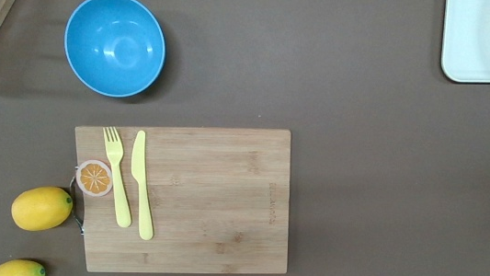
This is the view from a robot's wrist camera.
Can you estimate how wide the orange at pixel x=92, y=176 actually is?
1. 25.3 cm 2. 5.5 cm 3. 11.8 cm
2
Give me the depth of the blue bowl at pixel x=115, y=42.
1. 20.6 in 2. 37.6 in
1
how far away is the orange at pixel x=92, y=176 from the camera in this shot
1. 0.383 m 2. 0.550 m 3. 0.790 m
2
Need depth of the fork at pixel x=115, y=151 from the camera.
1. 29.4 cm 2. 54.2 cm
2
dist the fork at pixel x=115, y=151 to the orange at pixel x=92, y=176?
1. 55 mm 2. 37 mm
1
